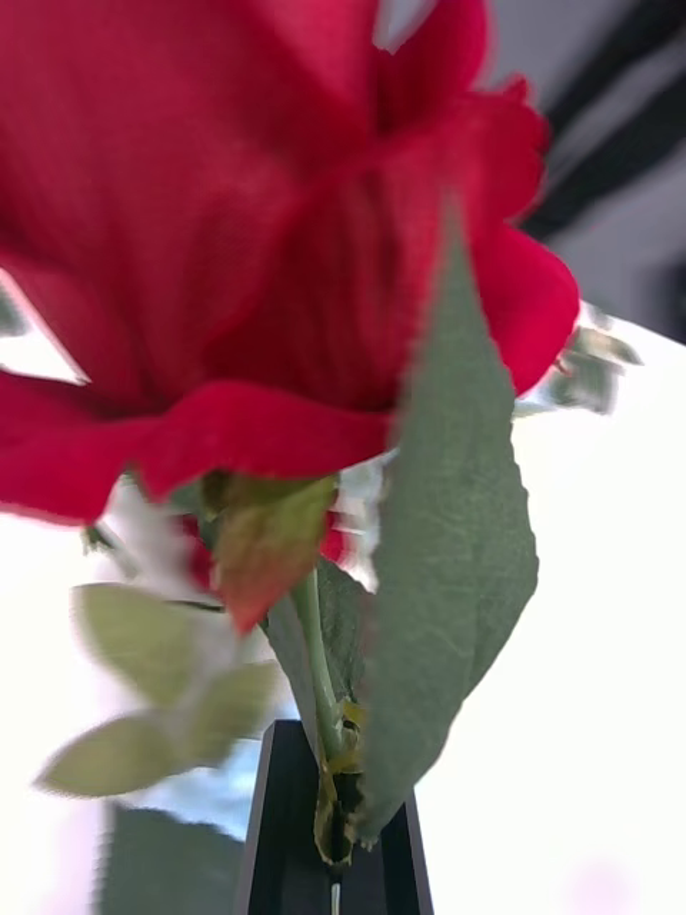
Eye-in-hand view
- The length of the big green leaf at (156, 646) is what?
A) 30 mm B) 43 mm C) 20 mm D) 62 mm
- D)
